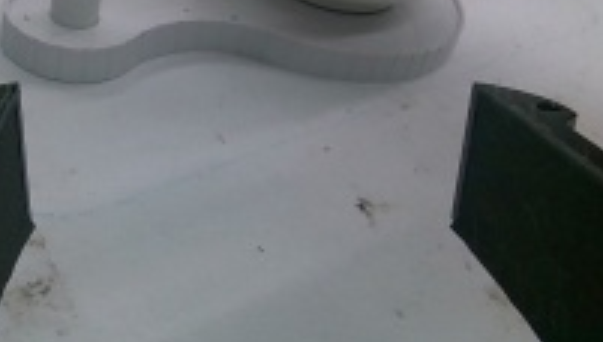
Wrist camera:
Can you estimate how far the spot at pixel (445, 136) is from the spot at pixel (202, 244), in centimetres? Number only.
13.5
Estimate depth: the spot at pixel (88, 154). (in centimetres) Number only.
21.2
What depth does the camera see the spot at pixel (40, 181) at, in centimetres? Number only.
19.5
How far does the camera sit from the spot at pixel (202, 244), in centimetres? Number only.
19.9
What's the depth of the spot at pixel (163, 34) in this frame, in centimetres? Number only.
26.6
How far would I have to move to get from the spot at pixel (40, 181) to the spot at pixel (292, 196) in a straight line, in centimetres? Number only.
8.5
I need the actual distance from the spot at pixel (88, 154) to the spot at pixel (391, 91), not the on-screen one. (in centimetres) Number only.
15.0
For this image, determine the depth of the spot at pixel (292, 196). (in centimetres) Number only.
22.9
